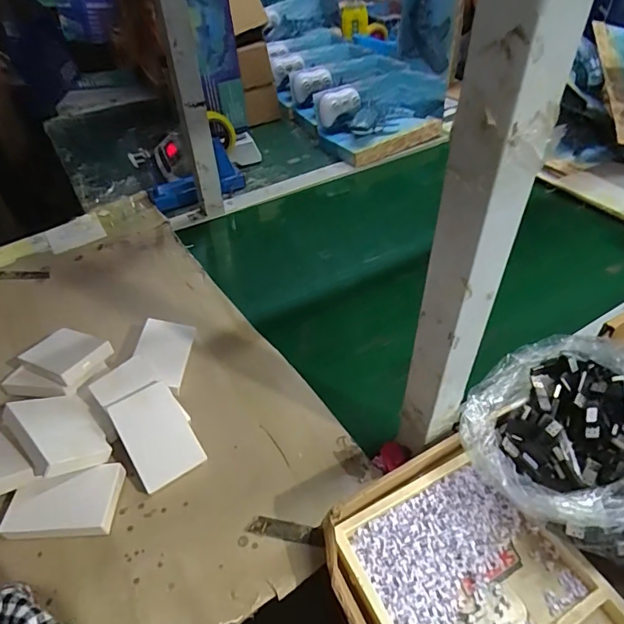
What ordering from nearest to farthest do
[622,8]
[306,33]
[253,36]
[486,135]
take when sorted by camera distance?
[486,135]
[253,36]
[306,33]
[622,8]

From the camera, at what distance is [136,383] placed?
56.4 centimetres

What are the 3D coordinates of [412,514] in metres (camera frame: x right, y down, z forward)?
(0.102, 0.206, 0.461)

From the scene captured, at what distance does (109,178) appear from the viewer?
1113 millimetres

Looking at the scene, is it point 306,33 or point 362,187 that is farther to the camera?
point 306,33

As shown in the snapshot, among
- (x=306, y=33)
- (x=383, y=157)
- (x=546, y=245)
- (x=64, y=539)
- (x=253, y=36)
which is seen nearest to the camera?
(x=64, y=539)

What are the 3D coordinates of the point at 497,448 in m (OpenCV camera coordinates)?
(0.182, 0.134, 0.446)

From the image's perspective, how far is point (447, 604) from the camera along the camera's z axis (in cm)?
41.0

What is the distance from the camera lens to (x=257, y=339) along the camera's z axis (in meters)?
0.691

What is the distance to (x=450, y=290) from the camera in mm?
347

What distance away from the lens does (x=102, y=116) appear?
1.447 metres

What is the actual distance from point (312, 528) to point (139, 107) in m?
1.398

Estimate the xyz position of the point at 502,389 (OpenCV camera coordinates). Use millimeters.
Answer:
(204, 83, 486)

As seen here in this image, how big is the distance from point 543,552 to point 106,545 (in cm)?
44.4

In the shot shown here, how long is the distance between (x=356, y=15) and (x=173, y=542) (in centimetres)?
160.2

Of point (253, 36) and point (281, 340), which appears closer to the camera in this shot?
point (281, 340)

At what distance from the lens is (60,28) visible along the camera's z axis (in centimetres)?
161.5

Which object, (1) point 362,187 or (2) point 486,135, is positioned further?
(1) point 362,187

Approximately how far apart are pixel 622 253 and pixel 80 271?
0.971m

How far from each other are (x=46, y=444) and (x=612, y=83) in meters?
1.176

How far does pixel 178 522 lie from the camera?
1.624 feet

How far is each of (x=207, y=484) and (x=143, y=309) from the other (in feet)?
1.086

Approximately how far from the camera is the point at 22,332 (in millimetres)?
732
